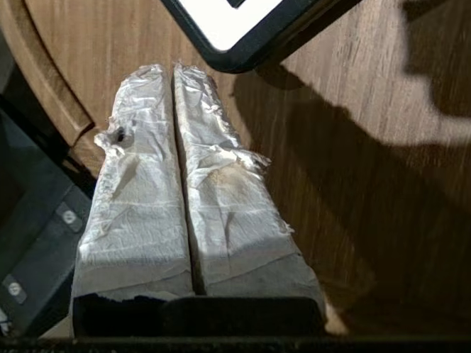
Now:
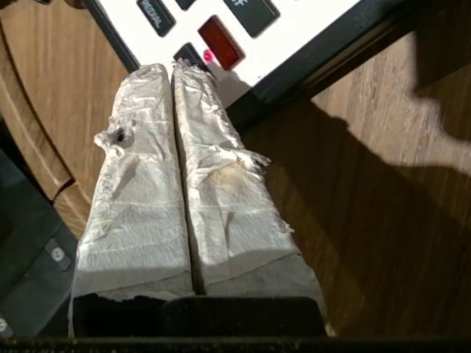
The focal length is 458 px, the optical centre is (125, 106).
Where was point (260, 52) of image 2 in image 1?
out of view
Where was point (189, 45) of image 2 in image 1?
out of view
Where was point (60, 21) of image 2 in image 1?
out of view
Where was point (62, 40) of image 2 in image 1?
out of view
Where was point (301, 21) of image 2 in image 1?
out of view
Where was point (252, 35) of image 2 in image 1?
out of view
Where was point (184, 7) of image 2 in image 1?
out of view
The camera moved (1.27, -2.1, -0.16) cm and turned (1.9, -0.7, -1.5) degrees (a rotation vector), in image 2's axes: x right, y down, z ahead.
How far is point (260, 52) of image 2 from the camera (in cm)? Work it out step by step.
Match in image 1: out of view, so can't triangulate
Depth ≈ 12.6 cm
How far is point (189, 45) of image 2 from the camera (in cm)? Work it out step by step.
Match in image 1: out of view, so can't triangulate
Depth ≈ 14.2 cm
